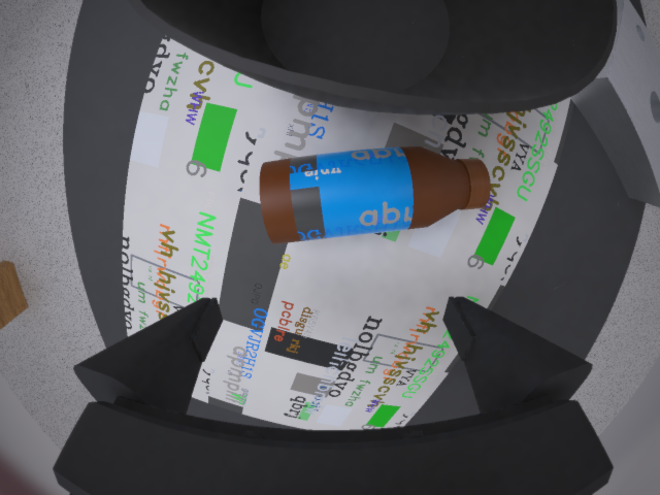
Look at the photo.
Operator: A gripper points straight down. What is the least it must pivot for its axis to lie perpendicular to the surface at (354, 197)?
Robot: roughly 4 deg
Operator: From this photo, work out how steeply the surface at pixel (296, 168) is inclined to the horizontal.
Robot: roughly 52 deg
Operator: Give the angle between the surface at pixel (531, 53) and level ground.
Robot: roughly 81 deg
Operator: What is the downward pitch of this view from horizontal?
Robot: roughly 69 deg
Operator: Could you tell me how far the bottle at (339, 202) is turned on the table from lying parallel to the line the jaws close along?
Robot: roughly 6 deg
